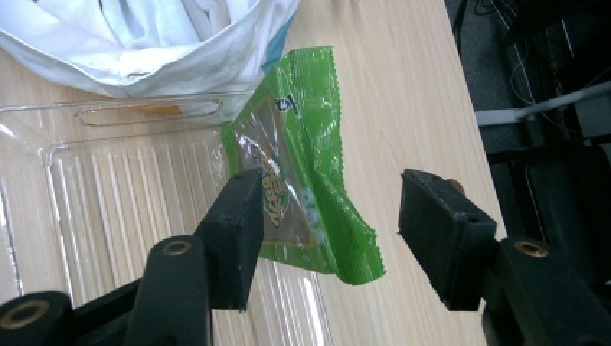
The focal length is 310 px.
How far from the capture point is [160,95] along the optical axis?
0.186 m

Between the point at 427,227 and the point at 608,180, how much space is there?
1166mm

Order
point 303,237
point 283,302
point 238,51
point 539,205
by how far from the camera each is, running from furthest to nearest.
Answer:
1. point 539,205
2. point 283,302
3. point 238,51
4. point 303,237

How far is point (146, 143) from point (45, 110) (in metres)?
0.070

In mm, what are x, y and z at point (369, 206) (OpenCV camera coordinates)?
(68, 36, 329)

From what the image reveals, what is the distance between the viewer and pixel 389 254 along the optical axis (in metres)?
0.331

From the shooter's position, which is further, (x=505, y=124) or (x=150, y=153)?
(x=505, y=124)

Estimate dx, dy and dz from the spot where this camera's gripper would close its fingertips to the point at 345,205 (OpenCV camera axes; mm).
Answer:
(10, 9, 32)

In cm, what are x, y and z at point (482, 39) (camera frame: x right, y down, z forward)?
(81.9, -61.6, 143.9)

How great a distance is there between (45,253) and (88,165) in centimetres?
6.6

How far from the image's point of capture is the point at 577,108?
1.247 m

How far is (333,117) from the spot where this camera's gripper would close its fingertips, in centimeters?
5.4

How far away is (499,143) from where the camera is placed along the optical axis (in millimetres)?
1374

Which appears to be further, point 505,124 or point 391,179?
point 505,124

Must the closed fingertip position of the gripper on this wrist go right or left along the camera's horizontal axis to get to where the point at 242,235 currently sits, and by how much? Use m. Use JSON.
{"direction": "left", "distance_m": 0.024}

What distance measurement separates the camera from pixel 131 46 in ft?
0.786

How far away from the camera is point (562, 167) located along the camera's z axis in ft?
2.772

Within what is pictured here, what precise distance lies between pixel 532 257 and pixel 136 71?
0.206 metres

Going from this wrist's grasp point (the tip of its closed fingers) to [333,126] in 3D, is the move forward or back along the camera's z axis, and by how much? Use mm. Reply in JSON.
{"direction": "forward", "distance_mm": 42}

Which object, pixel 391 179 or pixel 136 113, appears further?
pixel 391 179

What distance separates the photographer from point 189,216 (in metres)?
0.255

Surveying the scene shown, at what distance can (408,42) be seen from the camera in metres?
0.390

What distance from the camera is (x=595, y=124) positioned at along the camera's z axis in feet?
3.921

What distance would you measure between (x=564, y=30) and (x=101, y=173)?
84.96 inches

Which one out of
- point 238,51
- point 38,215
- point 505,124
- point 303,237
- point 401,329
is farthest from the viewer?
point 505,124

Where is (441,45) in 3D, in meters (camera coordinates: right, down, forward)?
(0.182, -0.170, 0.415)

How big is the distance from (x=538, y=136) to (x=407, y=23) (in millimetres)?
1473
